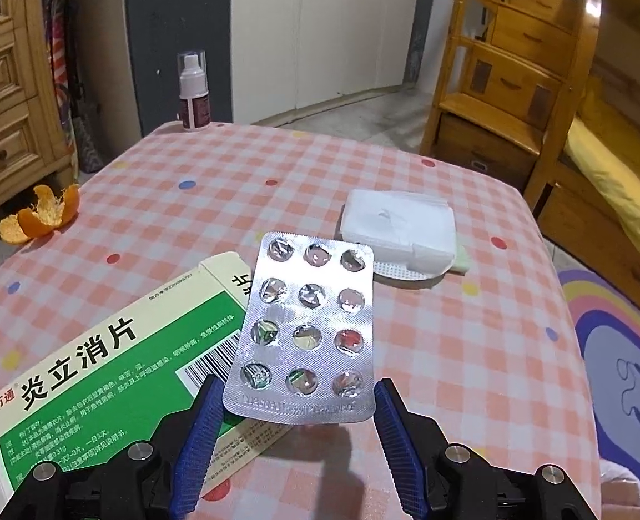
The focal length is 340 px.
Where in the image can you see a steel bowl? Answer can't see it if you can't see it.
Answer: can't see it
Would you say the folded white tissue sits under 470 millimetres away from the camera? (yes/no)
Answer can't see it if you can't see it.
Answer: Yes
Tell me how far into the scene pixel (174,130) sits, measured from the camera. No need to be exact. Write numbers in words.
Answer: Three hundred sixty-two millimetres
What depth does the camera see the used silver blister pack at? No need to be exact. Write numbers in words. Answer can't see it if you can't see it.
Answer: One hundred thirty millimetres
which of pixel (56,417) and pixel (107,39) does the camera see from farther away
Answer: Pixel (107,39)
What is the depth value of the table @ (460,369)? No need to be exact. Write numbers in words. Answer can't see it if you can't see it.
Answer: One hundred sixty-four millimetres
